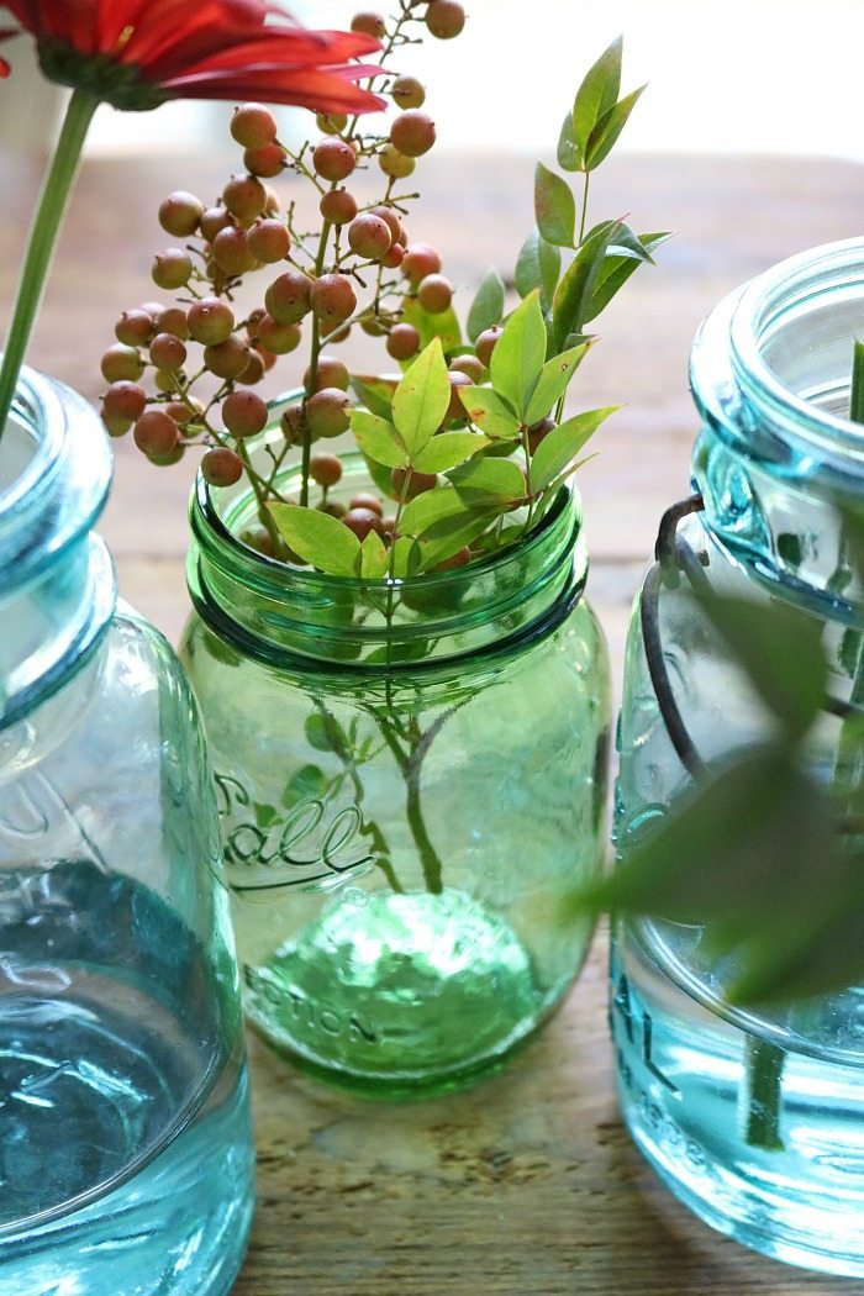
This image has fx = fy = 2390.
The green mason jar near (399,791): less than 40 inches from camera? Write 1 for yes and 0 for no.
1
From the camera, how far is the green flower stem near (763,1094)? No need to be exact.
19 inches
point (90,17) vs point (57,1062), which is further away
point (57,1062)
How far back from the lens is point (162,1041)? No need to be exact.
19 inches
